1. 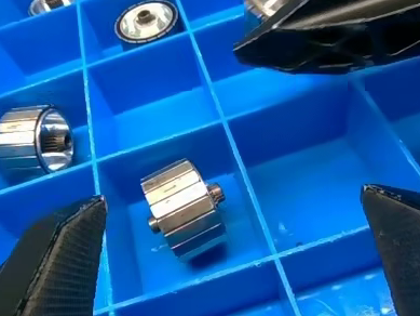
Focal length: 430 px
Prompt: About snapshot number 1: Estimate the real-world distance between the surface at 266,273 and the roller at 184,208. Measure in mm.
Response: 35 millimeters

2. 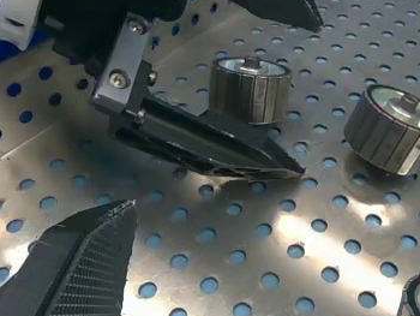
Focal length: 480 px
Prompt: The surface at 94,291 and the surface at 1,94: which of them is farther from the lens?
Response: That would be the surface at 1,94.

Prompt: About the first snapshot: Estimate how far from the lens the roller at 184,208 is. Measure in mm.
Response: Maybe 148 millimeters.

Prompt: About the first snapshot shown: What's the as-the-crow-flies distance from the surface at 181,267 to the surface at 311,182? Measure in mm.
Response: approx 62 millimeters

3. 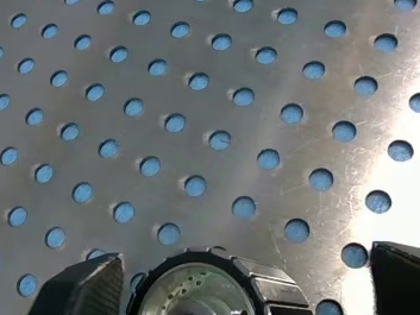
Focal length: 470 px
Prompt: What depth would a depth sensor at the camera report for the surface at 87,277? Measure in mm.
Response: It's 88 millimeters away.

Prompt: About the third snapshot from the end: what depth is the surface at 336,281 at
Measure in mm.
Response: It's about 149 millimeters away.

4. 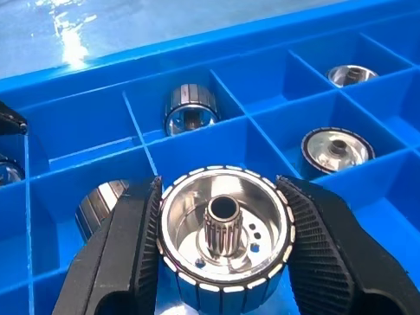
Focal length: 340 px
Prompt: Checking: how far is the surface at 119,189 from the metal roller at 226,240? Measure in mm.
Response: About 77 millimeters.

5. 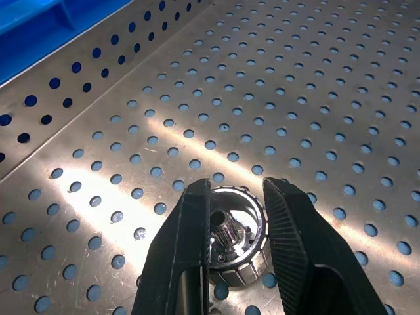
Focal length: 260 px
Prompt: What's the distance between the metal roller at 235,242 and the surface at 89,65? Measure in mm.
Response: I get 137 millimeters.

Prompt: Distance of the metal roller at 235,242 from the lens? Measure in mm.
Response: Roughly 104 millimeters from the viewpoint.

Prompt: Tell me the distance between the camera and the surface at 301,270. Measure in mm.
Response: Roughly 62 millimeters from the viewpoint.

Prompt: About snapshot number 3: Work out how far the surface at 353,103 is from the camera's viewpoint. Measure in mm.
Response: 126 millimeters, roughly.

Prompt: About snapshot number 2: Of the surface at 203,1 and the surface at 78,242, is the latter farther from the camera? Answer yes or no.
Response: no

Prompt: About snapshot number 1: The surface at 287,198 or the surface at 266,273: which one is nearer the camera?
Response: The surface at 266,273, I think.

